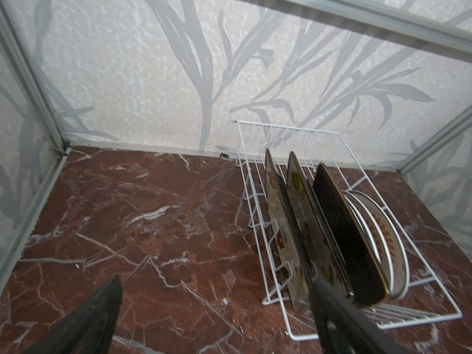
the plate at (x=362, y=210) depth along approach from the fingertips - 21.7 cm
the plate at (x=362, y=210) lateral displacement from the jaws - right 25.8 cm
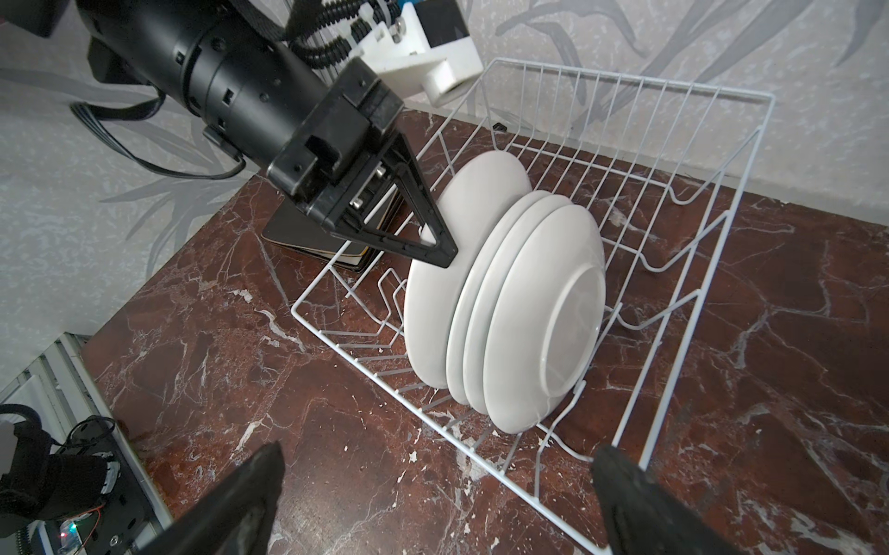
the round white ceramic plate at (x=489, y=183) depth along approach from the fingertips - 18.3 cm
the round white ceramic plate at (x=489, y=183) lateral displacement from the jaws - right 4.6 cm
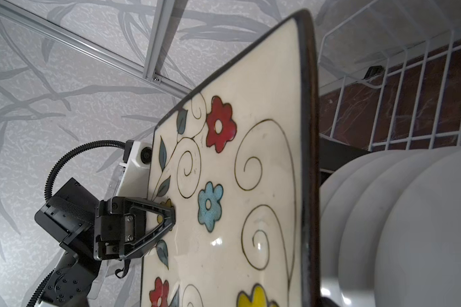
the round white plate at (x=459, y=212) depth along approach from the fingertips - 5.6 cm
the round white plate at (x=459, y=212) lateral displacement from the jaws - right 16.9 cm
